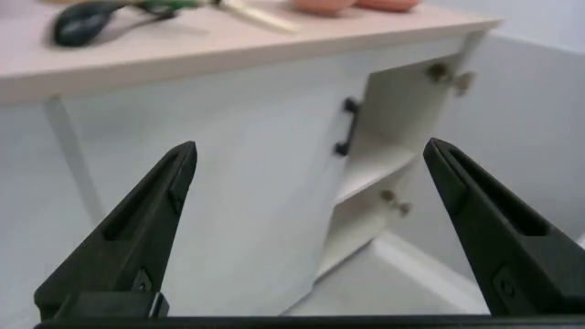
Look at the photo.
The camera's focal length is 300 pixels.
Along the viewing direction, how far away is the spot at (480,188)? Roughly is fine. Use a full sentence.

Measured from the camera, the spot at (480,188) is 0.09 m away.

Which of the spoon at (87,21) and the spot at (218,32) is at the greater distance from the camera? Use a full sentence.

Of the two, the spoon at (87,21) and the spot at (218,32), the farther is the spot at (218,32).

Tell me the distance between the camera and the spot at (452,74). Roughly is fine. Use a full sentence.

The distance from the camera to the spot at (452,74) is 0.71 m.

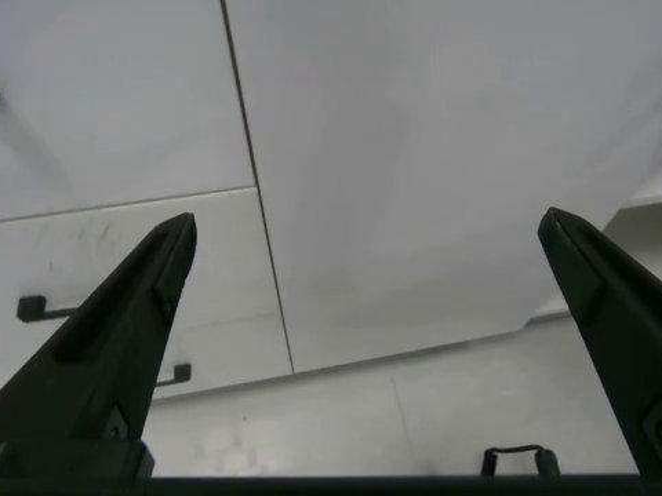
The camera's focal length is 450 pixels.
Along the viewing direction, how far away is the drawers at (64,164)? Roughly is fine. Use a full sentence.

Measured from the camera, the drawers at (64,164) are 0.31 m away.

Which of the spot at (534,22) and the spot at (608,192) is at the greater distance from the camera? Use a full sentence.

Of the two, the spot at (534,22) and the spot at (608,192), the farther is the spot at (608,192).

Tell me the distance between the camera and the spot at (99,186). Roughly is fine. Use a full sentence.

The distance from the camera to the spot at (99,186) is 0.33 m.

